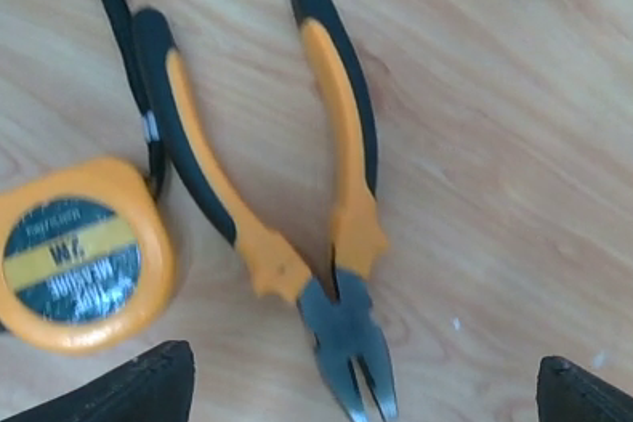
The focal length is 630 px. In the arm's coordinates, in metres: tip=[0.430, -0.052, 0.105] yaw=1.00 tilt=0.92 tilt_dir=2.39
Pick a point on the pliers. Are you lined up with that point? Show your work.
Pliers: at (346, 334)
Going straight down, the gripper lands at: (320, 345)
Gap right in the picture ≈ 0.009 m
Gap up in the picture ≈ 0.004 m
Picture right, in the arm's axes = (cos(yaw), sin(yaw)) = (cos(1.00), sin(1.00)) = (0.540, 0.841)
Picture up, in the arm's axes = (-sin(yaw), cos(yaw)) = (-0.841, 0.540)
Move = gap right × picture right + gap up × picture up = 0.009 × (0.540, 0.841) + 0.004 × (-0.841, 0.540) = (0.001, 0.010) m
Goal = tip + move = (0.430, -0.052) + (0.001, 0.010) = (0.431, -0.042) m
Length of the move = √(0.001² + 0.010²) = 0.010 m
Lined up (within 0.02 m)? 0.010 < 0.02, so yes
